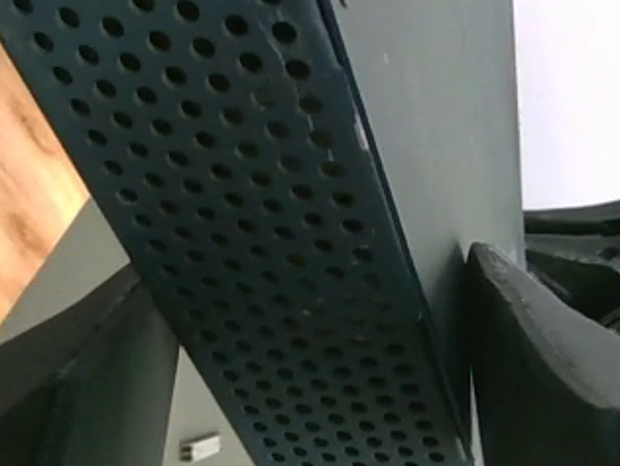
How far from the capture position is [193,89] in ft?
0.31

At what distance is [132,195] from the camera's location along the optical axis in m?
0.11

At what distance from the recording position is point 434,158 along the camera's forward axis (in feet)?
0.43

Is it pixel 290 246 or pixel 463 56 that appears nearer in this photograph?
pixel 290 246

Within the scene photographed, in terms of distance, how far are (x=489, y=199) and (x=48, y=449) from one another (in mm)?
142

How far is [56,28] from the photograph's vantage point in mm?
91

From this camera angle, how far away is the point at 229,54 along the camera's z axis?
0.292 feet

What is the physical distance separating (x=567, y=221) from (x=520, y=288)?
0.29 meters

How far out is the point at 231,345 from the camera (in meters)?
0.13

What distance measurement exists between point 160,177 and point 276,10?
0.03 metres

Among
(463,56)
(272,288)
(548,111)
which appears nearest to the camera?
(272,288)

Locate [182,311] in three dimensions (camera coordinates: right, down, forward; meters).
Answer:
(-0.020, 0.012, 0.124)

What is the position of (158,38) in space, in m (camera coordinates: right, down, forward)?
(-0.018, -0.023, 0.090)

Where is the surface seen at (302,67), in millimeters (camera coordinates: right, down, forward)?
(-1, -19, 89)

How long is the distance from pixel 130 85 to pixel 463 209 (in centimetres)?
8.3

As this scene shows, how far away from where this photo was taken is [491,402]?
0.400ft

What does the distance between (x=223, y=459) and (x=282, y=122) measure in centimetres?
60.6

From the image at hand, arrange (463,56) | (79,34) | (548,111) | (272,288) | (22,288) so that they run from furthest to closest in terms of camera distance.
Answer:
(548,111) > (22,288) > (463,56) > (272,288) > (79,34)

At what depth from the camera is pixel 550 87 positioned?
89.6 centimetres

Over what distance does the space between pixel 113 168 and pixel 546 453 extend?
0.07 metres

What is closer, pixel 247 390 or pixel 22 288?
pixel 247 390

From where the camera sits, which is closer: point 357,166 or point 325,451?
point 357,166

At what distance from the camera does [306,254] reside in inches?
4.31
